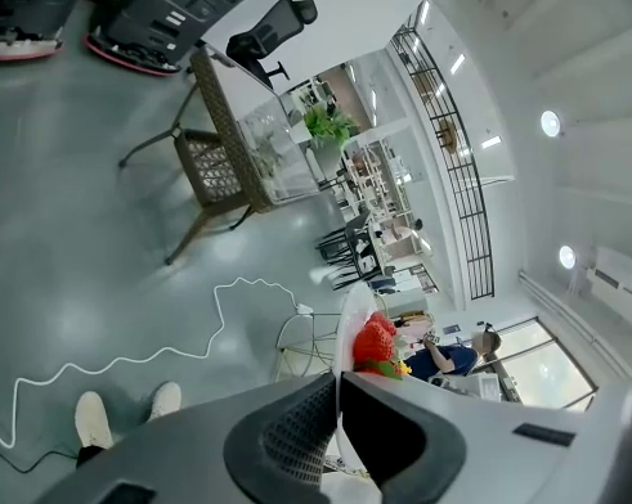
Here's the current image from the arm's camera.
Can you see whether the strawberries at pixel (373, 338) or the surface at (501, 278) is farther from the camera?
The surface at (501, 278)
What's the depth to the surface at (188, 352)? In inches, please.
28.2 inches
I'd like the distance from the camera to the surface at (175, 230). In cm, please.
90.3 centimeters
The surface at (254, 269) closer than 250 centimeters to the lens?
Yep
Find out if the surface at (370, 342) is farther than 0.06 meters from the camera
Yep
